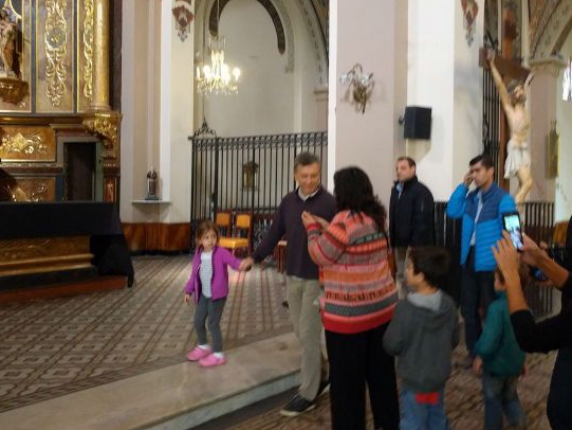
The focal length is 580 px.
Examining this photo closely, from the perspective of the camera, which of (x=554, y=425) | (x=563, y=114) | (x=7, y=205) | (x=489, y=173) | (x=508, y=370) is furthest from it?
(x=563, y=114)

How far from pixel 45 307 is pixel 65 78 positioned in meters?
6.46

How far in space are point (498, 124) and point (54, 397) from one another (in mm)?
7661

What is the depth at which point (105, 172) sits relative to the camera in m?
11.1

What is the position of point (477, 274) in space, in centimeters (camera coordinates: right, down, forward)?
(133, 41, 396)

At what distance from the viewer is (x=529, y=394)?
379cm

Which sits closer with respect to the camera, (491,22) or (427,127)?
(427,127)

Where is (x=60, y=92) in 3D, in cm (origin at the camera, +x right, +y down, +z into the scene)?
(-434, -236, 1120)

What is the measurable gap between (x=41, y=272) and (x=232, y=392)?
3918mm

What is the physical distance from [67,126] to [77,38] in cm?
170

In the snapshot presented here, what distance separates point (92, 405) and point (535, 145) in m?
10.7

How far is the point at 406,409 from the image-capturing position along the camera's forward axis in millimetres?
2432

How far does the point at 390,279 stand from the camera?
285 cm

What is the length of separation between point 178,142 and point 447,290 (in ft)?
23.1

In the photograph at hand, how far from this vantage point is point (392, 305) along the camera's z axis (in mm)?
2880

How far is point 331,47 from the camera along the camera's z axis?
22.9ft

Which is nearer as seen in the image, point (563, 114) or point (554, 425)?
point (554, 425)

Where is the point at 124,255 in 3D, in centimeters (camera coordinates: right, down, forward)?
(-207, 52, 744)

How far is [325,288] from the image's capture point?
2.81 m

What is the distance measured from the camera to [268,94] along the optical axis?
48.2 feet

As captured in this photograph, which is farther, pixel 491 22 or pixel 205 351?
pixel 491 22

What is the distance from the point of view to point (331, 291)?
276 centimetres

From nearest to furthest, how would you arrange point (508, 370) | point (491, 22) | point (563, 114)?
point (508, 370) < point (491, 22) < point (563, 114)
